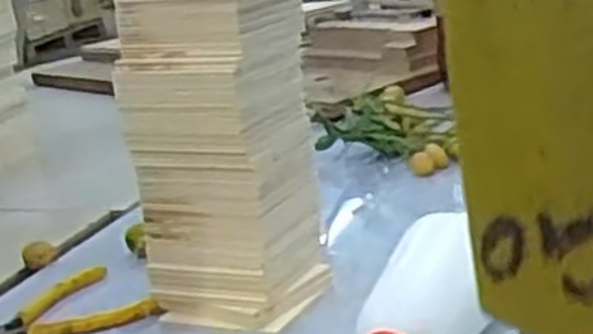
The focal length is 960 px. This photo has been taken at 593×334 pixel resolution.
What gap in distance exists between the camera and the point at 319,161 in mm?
871

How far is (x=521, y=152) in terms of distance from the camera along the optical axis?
0.160 meters

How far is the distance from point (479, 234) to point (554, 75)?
3.6 centimetres

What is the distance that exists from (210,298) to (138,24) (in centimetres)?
16.7

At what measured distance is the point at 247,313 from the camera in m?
0.562

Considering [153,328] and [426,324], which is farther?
[153,328]

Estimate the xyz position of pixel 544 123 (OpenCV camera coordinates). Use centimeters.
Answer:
(4.1, -0.7, 15.6)

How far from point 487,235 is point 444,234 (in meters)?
0.346

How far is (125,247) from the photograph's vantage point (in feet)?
2.394

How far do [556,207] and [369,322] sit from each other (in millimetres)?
311

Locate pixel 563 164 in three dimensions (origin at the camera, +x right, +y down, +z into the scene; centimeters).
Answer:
(4.4, 0.0, 15.5)

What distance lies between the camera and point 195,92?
535 millimetres

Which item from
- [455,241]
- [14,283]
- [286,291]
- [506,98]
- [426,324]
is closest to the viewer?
[506,98]

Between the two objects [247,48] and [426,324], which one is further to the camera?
[247,48]

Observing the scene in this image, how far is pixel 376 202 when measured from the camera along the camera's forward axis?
756mm

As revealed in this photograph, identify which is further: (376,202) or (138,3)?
(376,202)

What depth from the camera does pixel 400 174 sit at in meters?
0.815

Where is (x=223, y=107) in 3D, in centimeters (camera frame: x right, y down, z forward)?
(-3.9, -3.3, 52.7)

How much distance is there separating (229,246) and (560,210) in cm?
41.5

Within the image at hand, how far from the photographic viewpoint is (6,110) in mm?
1034

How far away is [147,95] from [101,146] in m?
0.560

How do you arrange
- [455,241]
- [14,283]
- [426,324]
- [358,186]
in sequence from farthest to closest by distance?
[358,186]
[14,283]
[455,241]
[426,324]

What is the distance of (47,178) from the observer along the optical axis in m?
1.029
